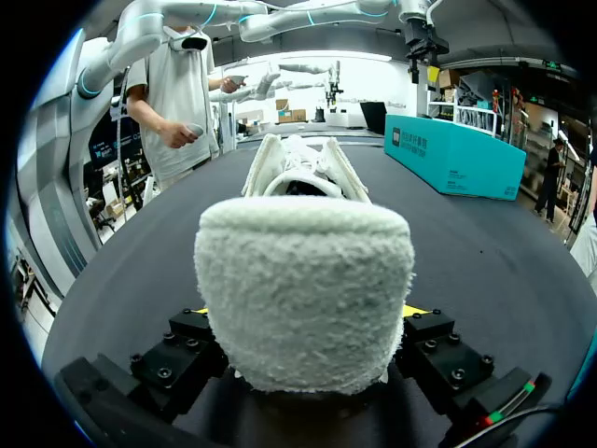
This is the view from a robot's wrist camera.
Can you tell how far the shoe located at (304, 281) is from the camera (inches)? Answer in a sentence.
That's 1.6 inches.

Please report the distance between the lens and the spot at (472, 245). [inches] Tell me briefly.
Maybe 7.4 inches.

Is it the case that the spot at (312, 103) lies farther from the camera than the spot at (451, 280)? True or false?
true

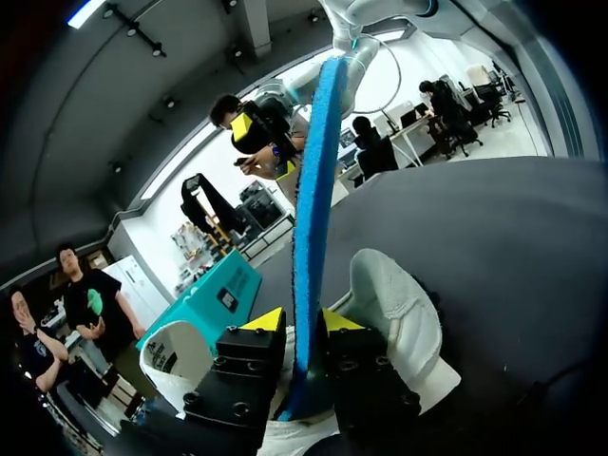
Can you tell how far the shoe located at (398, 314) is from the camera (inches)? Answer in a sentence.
That's 3.0 inches.

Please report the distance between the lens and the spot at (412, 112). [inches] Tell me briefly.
Maybe 95.9 inches.

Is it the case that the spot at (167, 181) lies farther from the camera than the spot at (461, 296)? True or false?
true

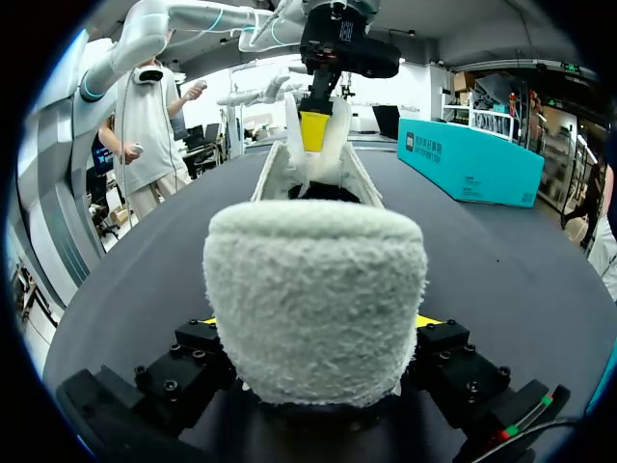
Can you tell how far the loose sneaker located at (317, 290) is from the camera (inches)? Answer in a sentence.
That's 1.7 inches.

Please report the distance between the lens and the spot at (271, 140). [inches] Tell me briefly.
Maybe 50.1 inches.

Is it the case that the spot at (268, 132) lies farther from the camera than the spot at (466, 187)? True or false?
true

